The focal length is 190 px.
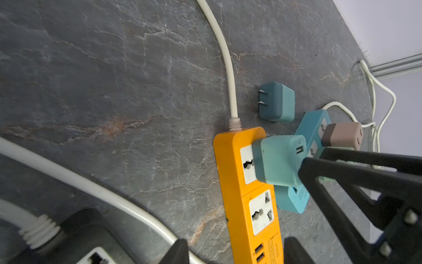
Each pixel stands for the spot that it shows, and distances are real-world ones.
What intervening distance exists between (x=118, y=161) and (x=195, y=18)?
143 millimetres

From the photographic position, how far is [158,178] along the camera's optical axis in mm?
164

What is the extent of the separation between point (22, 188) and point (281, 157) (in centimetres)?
17.1

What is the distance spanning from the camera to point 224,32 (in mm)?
215

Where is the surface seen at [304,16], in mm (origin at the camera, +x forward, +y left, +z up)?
(323, -164, 188)

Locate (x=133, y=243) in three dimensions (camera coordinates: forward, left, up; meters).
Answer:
(0.150, 0.059, -0.080)

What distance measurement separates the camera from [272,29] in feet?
0.875

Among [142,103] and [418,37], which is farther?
[418,37]

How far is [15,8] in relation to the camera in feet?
0.415

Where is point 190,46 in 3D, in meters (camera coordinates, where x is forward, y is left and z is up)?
(0.190, 0.019, 0.077)

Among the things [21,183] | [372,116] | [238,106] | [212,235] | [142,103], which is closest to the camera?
[21,183]

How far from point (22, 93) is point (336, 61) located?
49.7cm

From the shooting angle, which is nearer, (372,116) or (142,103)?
(142,103)

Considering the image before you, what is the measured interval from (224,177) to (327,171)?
9.7 centimetres

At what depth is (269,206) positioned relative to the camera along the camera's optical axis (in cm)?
19.5

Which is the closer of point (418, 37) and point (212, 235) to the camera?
point (212, 235)

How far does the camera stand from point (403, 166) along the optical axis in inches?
5.35

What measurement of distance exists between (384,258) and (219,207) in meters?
0.136

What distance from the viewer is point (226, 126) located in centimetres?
20.8

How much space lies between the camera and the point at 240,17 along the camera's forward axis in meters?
0.232

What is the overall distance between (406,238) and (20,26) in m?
0.237

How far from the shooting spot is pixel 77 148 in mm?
136

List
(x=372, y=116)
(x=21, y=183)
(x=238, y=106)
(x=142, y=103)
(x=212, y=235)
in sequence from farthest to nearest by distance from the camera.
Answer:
(x=372, y=116), (x=238, y=106), (x=212, y=235), (x=142, y=103), (x=21, y=183)
